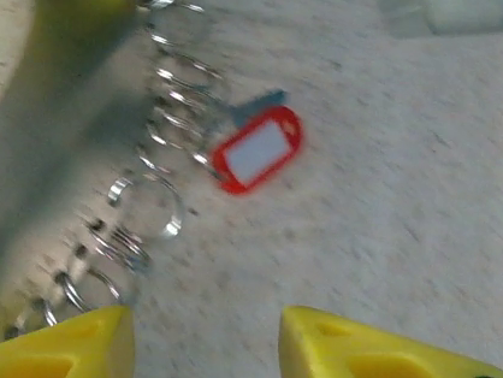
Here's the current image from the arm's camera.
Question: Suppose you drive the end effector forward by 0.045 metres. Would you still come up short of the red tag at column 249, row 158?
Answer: yes

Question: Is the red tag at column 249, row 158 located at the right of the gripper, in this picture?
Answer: yes

